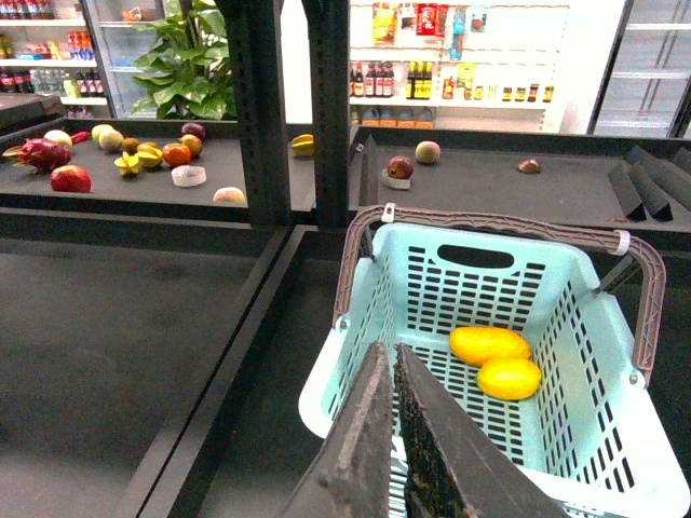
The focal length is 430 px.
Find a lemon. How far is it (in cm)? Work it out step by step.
Position in the image: (510, 378)
Opposite edges: (476, 379), (541, 379)
Apparent size = 541 - 476 = 65 px
Actual size ~ 8.4 cm
Depth = focal length * actual size / apparent size = 430 * 8.4 / 65 = 55.6 cm
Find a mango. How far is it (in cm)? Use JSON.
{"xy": [490, 345], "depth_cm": 62.3}
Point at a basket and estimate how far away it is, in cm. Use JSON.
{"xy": [474, 286], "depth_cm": 64.8}
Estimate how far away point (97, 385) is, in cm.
63.0
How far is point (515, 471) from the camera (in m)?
0.064
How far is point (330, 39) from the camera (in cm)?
73.9
